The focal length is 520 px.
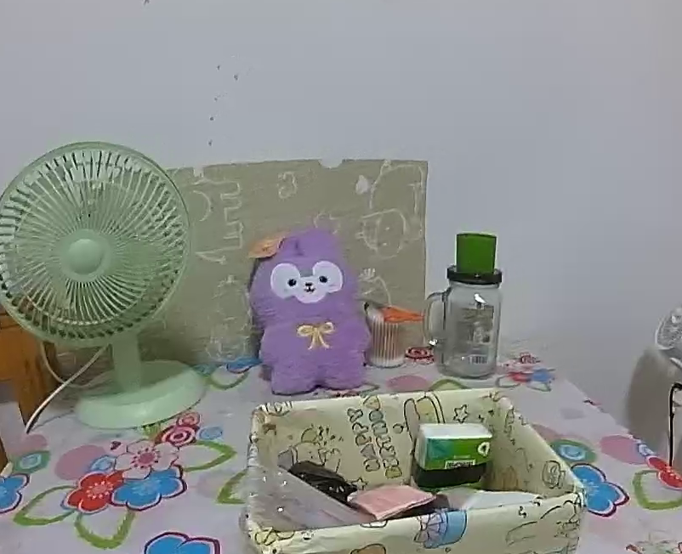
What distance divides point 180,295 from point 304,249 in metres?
0.190

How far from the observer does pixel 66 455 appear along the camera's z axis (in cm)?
49.3

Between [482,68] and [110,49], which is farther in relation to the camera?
[482,68]

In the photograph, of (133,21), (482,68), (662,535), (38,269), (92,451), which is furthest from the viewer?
(482,68)

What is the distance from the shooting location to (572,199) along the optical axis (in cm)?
80.5

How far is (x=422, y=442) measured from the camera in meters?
0.369

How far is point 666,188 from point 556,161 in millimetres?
253

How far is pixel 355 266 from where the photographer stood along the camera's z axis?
0.766 m

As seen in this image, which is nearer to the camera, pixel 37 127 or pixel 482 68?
pixel 37 127

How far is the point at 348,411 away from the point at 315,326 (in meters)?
0.257

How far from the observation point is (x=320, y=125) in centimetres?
71.9

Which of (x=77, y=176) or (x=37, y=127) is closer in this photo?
(x=77, y=176)

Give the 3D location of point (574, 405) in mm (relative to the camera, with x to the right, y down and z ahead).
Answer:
(290, 146, 588)

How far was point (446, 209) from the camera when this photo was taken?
774 millimetres

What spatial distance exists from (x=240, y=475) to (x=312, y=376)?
0.635 ft

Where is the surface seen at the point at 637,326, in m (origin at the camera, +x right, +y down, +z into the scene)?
(0.557, 0.063, 0.877)

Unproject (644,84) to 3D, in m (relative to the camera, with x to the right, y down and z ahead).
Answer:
(0.524, -0.383, 0.784)

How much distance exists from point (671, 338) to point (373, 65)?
0.625 meters

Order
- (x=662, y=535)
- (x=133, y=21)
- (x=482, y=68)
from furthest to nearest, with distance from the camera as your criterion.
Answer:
(x=482, y=68)
(x=133, y=21)
(x=662, y=535)

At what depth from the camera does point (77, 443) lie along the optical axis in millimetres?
515

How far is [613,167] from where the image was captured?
2.647ft

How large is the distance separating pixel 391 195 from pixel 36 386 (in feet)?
1.917

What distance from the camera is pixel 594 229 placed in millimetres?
822
